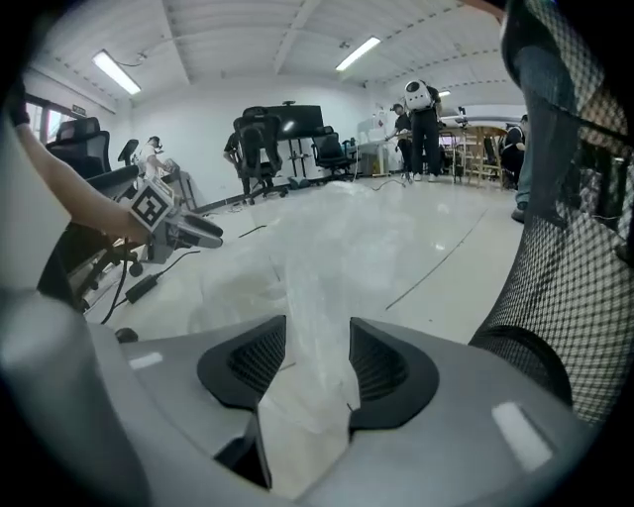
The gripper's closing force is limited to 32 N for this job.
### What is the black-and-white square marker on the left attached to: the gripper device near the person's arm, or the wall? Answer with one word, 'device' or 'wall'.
Device

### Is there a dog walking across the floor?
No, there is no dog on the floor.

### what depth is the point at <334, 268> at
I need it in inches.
12.6 in.

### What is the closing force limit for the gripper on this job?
The closing force limit is 32 N.

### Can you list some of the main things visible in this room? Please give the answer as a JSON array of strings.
["gripper jaws", "office chairs", "people", "ceiling lights", "large dark screen", "black mesh", "black-and-white square marker", "cable"]

